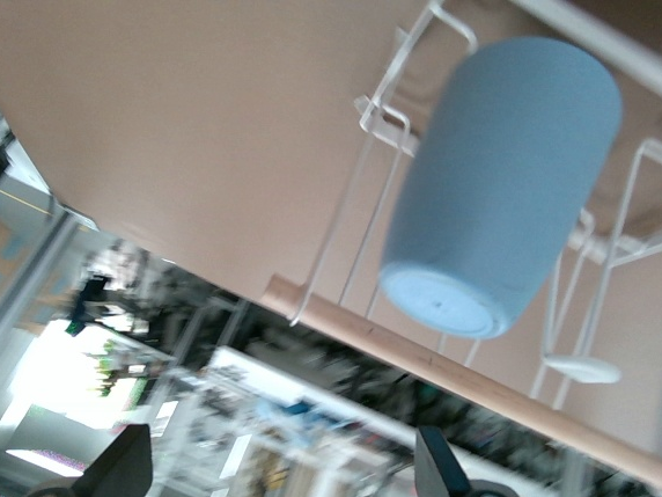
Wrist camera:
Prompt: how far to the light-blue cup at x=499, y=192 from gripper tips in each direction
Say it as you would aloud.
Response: three inches right, then four inches up, then zero inches forward

